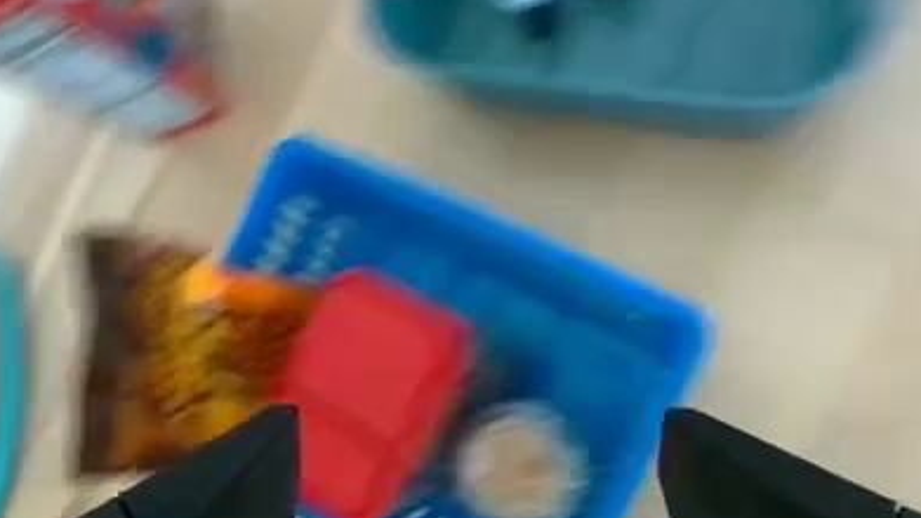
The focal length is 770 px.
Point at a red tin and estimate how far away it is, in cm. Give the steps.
Location: (380, 392)
Edges: (308, 505), (419, 294)
Span in the image = √((419 − 308)² + (505 − 294)²) = 238 px
Physical span ≈ 6.7 cm
Distance from the camera = focal length × physical span / span in the image = 770 × 6.7 / 238 = 21.7 cm
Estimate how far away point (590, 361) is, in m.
0.270
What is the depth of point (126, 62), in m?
0.282
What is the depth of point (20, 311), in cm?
36.6
